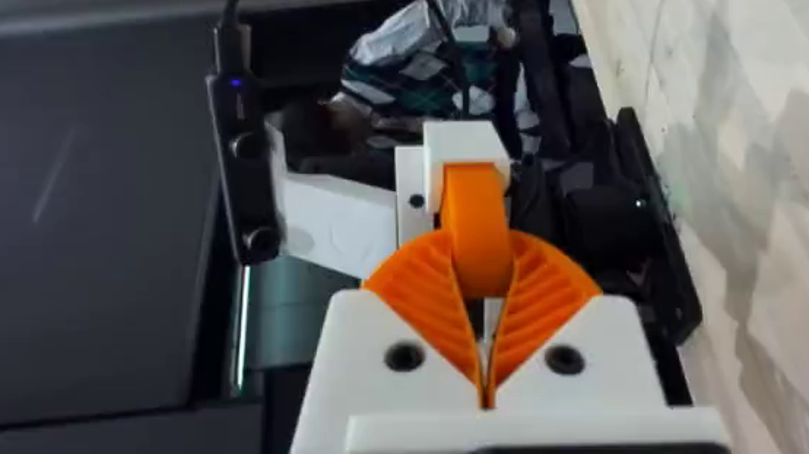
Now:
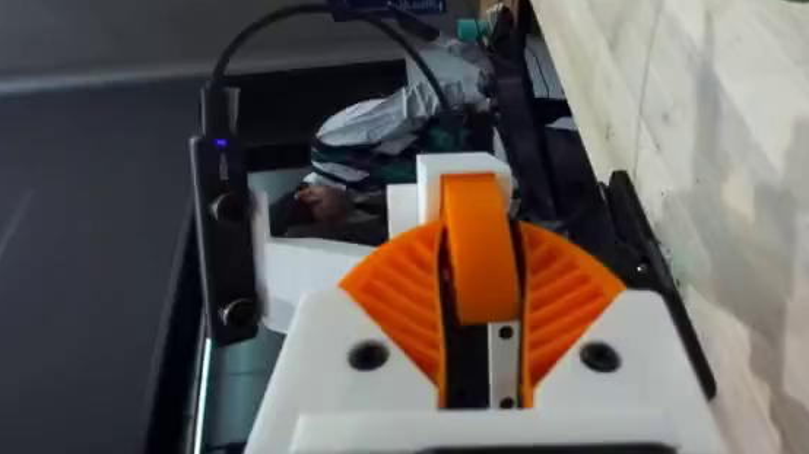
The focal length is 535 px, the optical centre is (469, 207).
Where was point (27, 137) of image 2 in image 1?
[65, 77]
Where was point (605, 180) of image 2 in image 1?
[613, 117]
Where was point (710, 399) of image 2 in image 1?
[696, 323]
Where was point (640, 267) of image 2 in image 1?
[639, 202]
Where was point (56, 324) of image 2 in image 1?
[105, 255]
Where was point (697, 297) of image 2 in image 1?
[690, 232]
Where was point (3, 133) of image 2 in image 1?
[43, 72]
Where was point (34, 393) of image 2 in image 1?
[90, 317]
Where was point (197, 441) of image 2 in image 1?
[240, 366]
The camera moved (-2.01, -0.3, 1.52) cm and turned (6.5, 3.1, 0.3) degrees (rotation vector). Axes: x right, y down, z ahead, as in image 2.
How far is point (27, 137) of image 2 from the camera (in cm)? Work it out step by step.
Same point in image 1: (65, 77)
Lens distortion: small
With the camera's turn undone = (65, 77) rotated by (-6.5, -3.1, -0.3) degrees = (26, 138)
Shift in x = 26 - 27 = -1 px, too small to triangulate
Estimated depth ~ 309.4 cm
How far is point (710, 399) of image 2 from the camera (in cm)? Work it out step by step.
Same point in image 1: (696, 323)
Lens distortion: small
With the camera's turn undone = (696, 323) rotated by (-6.5, -3.1, -0.3) degrees = (670, 384)
Shift in x = 670 - 710 = -40 px
Pixels from centre = 670 - 469 = 201 px
Depth = (focal length * move right - pixels from centre * move ahead) / shift = (535 * (-2.01) - 201 * 1.52) / (-40) = (-1075.35 - 305.52) / (-40) = -1380.87 / (-40) = 34.5 cm
